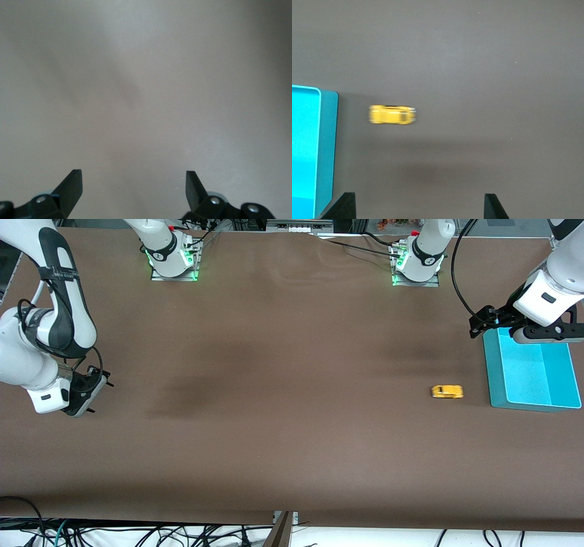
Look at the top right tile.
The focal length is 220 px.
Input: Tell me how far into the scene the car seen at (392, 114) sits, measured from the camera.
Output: about 21.2 inches
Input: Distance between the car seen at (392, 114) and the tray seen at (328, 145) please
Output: about 6.5 inches
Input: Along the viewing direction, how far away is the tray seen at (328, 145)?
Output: about 19.7 inches
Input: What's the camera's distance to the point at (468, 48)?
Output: about 20.9 inches
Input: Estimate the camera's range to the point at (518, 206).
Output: about 22.1 inches
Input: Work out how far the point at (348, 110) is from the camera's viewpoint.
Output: about 21.4 inches
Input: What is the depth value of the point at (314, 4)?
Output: about 20.6 inches
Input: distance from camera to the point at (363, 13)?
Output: about 20.7 inches
